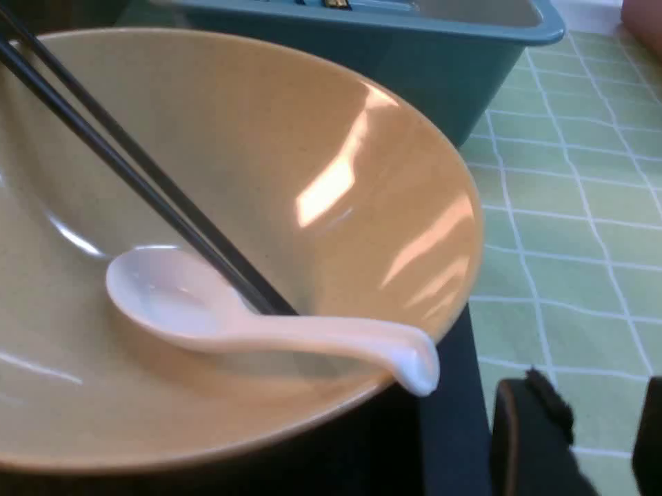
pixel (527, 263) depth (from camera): 34.9 centimeters
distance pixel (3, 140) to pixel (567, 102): 40.1 centimeters
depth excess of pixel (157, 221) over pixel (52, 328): 4.3 centimeters
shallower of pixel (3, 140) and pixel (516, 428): pixel (516, 428)
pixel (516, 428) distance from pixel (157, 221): 24.9 centimeters
